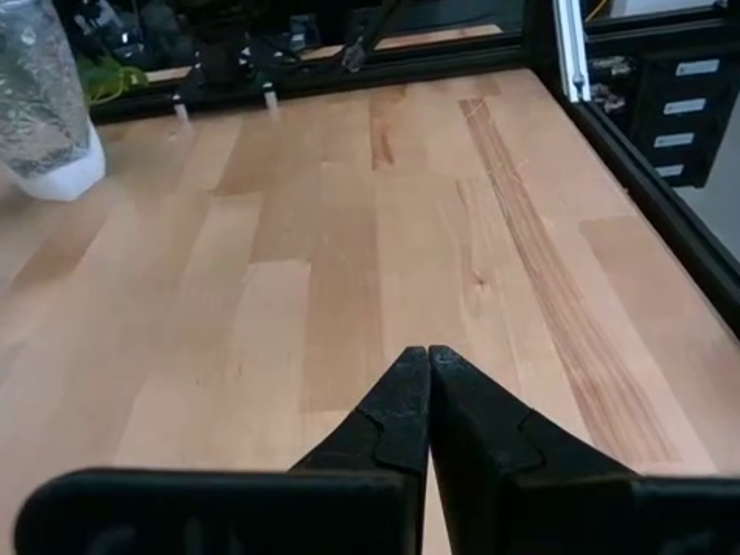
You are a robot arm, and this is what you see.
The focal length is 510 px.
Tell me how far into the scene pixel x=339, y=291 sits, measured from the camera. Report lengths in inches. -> 13.0 in
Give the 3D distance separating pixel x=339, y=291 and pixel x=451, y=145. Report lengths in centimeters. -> 20.9 cm
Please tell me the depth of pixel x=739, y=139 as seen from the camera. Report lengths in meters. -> 2.072 m
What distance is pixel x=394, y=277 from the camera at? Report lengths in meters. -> 0.334 m
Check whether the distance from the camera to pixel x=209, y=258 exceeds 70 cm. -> no
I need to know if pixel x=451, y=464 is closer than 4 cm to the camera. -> no
